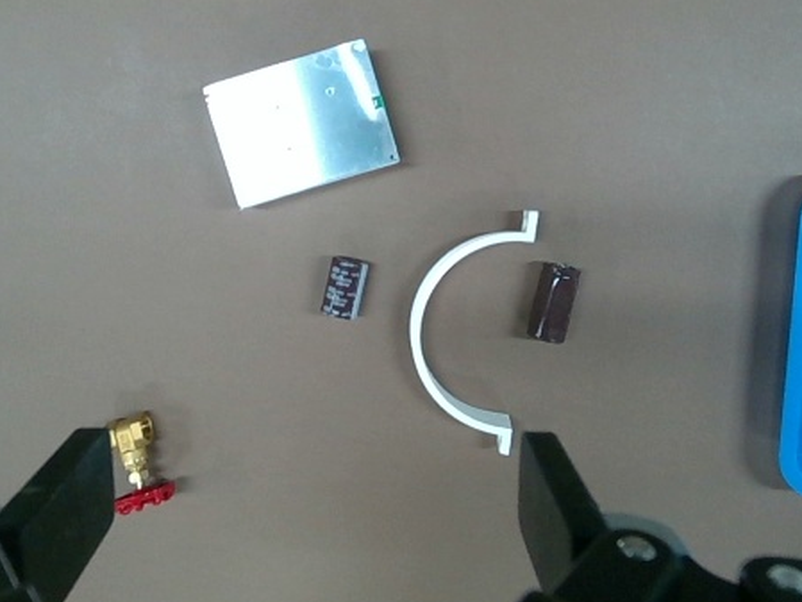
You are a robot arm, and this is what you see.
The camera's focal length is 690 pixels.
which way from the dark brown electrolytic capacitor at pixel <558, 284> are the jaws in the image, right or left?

left

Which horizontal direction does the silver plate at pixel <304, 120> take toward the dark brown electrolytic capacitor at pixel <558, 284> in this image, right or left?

right

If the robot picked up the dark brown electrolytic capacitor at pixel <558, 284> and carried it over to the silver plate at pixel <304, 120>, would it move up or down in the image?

up

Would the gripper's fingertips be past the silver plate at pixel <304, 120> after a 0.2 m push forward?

No

